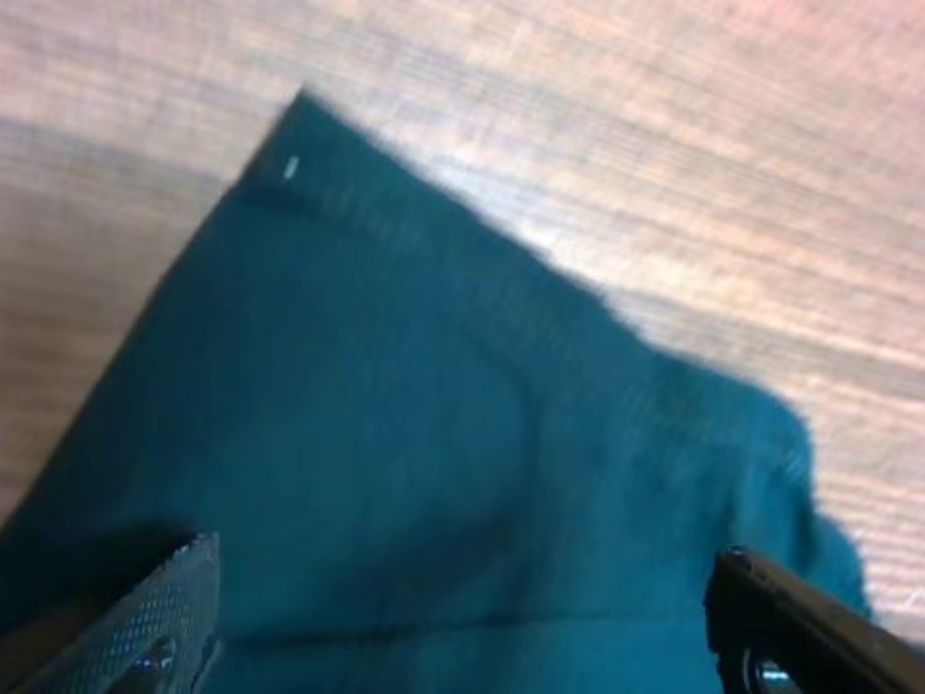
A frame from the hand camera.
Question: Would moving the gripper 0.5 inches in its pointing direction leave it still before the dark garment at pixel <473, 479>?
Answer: Yes

